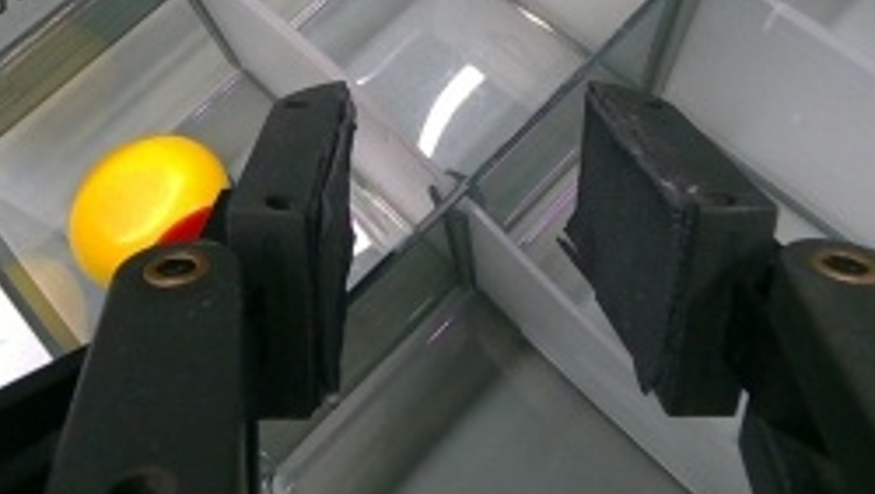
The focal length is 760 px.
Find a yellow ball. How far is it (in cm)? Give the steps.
Location: (134, 201)
Edge pixels: (72, 238), (217, 160)
Apparent span = sqrt((217 - 72)**2 + (238 - 160)**2) = 165 px
Physical span ~ 2.7 cm
Depth = focal length * physical span / apparent span = 760 * 2.7 / 165 = 12.4 cm
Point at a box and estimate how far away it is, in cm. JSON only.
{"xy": [796, 106], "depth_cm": 11.3}
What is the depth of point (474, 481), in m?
0.120
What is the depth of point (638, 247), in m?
0.072
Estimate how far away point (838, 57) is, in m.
0.098
